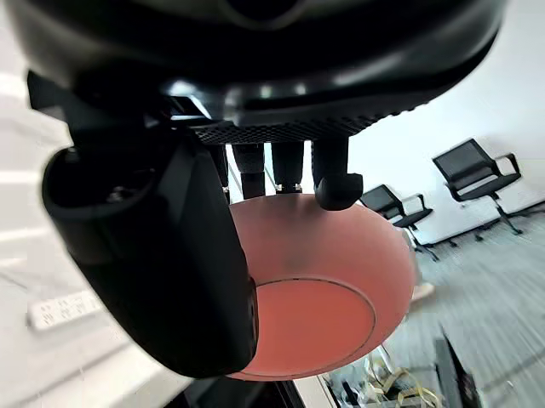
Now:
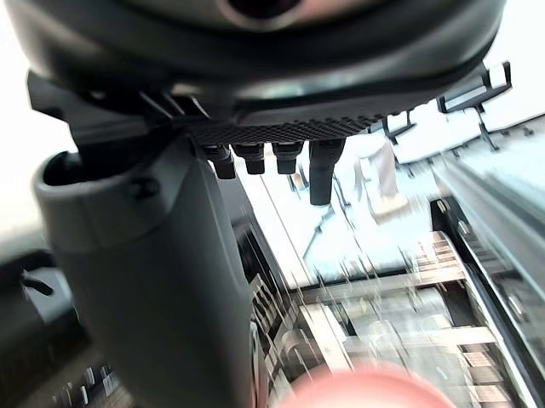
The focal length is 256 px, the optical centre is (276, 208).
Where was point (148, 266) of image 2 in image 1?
on the gripper
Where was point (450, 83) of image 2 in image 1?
on the gripper
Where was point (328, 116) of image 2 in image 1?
on the gripper
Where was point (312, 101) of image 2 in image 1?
on the gripper
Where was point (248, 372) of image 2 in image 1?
on the gripper
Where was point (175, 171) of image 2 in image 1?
on the gripper
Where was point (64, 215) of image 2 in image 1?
on the gripper
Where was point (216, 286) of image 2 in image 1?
on the gripper
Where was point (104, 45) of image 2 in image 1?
on the gripper
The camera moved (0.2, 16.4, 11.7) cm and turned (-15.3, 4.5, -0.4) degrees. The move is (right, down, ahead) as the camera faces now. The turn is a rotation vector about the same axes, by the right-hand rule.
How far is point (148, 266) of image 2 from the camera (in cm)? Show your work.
Same point in image 1: it moves with the camera, so can't triangulate
Depth ≈ 5.5 cm
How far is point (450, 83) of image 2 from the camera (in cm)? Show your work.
Same point in image 1: it moves with the camera, so can't triangulate
Depth ≈ 5.2 cm
